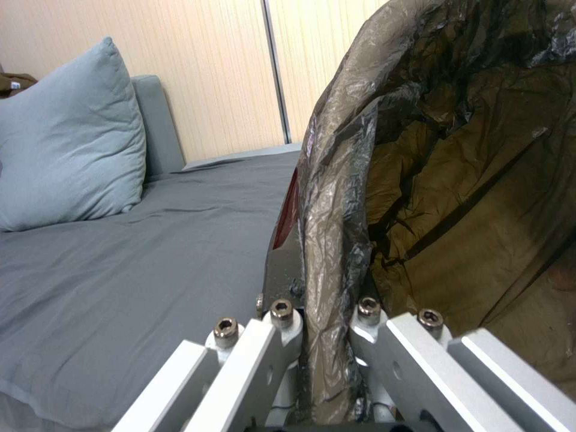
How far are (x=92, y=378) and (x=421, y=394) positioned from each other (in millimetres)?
438

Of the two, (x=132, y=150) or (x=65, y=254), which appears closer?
(x=65, y=254)

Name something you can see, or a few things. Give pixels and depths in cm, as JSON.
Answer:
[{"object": "liner", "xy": [327, 239], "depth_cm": 10.5}]

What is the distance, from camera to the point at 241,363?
0.080 meters

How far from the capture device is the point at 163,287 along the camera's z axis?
1.655ft

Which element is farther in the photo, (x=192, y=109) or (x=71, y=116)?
(x=192, y=109)

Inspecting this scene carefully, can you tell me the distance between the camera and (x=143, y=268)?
1.875 ft

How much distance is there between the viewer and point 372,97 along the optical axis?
110 mm

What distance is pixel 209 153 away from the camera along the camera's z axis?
1.199 m

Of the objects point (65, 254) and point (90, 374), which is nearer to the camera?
point (90, 374)

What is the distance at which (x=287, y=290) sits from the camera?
4.49 inches

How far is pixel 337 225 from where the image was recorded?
10.5 cm

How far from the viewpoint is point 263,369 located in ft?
0.273

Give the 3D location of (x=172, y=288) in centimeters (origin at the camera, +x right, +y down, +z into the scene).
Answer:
(-19.3, 8.7, 49.5)

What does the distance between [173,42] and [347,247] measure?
3.808 ft

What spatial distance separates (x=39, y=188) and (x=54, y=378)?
2.571ft

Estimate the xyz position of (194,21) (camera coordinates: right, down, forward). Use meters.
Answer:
(-0.319, -0.515, 1.009)

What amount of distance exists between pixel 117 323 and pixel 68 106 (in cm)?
78.6
